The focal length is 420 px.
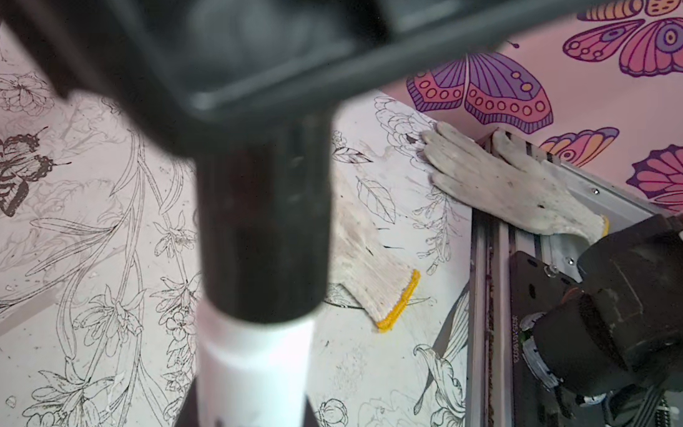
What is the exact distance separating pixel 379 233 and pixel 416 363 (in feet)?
0.377

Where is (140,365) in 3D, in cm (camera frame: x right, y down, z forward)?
(-13.7, 9.6, 27.4)

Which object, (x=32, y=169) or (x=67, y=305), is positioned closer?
(x=67, y=305)

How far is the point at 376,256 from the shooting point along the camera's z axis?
409mm

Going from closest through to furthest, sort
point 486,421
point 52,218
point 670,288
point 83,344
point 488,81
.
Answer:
1. point 83,344
2. point 52,218
3. point 670,288
4. point 486,421
5. point 488,81

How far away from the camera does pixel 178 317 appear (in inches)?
11.90

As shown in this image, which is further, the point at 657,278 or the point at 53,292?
the point at 657,278

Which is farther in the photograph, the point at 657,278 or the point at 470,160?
the point at 470,160

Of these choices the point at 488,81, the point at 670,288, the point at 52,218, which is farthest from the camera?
the point at 488,81

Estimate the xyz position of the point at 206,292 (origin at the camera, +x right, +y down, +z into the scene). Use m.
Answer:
(-0.016, 0.008, 0.048)

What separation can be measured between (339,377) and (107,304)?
17.9 centimetres

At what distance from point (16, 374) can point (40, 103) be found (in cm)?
23.2

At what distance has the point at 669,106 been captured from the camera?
58.5 cm

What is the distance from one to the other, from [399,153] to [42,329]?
40.5 centimetres

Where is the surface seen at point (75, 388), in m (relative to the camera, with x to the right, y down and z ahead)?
(-0.168, 0.104, 0.249)

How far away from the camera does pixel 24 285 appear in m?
0.260

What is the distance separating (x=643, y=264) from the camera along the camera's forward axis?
13.39 inches

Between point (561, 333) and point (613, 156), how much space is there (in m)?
0.350

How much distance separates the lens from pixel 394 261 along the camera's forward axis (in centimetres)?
41.7

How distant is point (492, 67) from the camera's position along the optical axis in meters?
0.588

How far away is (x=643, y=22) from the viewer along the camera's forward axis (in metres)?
0.527

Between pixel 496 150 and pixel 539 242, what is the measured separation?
129 millimetres

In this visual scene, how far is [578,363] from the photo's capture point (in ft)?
1.261
